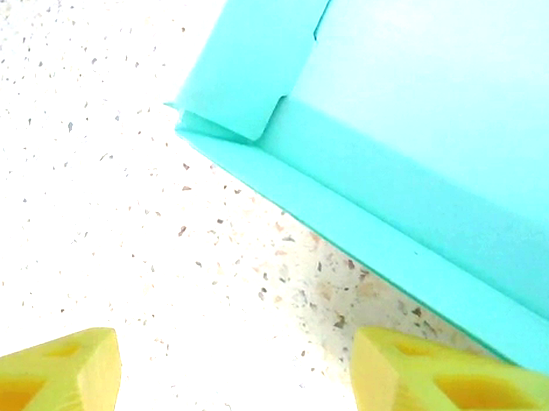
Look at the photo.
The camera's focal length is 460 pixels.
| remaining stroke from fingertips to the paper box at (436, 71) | 5.1 cm |
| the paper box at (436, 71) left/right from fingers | right 5.3 cm |
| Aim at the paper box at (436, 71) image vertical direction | up |
